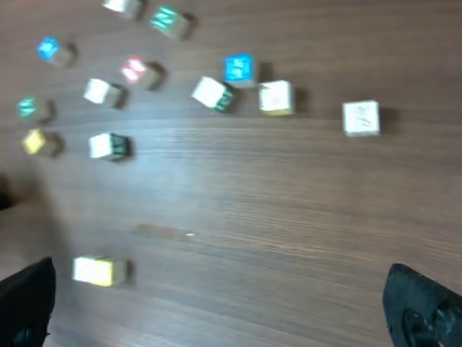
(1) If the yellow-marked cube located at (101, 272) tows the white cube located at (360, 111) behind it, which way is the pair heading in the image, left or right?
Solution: Left
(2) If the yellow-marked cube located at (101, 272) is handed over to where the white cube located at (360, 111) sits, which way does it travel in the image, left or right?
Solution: Right
